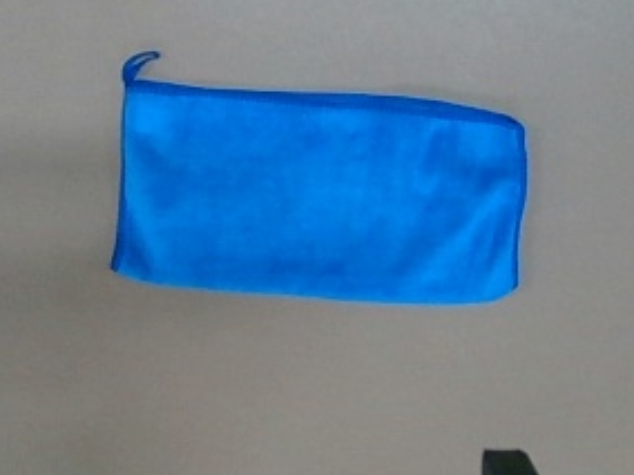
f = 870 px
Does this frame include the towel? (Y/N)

Y

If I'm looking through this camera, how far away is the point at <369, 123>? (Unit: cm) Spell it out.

sixty-two centimetres

